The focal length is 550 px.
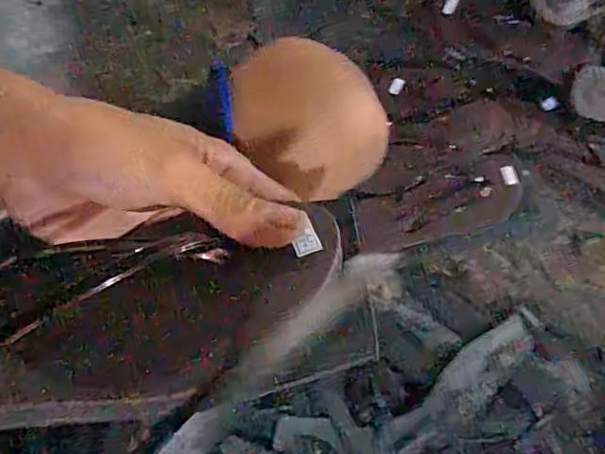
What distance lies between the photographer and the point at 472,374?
0.631m

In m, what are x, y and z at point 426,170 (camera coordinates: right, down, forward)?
(0.157, -0.072, 0.684)

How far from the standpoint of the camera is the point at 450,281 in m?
0.675

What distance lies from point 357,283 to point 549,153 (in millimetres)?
308

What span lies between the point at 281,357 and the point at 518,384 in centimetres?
27.0

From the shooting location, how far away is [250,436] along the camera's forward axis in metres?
0.596

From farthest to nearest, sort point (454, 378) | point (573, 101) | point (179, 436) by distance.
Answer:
point (573, 101) > point (454, 378) > point (179, 436)

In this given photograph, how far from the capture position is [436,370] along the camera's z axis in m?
0.633

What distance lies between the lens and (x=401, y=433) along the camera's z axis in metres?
0.609

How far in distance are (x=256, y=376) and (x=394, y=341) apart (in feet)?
0.542

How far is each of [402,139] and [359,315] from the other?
0.227m

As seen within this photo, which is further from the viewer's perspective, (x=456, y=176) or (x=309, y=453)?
(x=456, y=176)

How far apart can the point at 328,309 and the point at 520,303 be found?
237mm

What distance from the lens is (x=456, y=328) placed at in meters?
0.660

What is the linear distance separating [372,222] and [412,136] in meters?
0.122

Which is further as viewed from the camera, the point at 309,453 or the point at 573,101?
the point at 573,101

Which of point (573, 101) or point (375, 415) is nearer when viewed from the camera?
point (375, 415)

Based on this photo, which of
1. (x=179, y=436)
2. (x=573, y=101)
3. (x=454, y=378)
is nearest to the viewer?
(x=179, y=436)

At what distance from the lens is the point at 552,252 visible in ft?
2.273

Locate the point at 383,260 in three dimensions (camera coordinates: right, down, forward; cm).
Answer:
(10.0, 4.1, 67.5)

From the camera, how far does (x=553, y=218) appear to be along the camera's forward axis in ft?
2.305

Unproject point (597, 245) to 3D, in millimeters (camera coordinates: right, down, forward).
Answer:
(382, 23, 707)

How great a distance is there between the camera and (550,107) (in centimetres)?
71.6
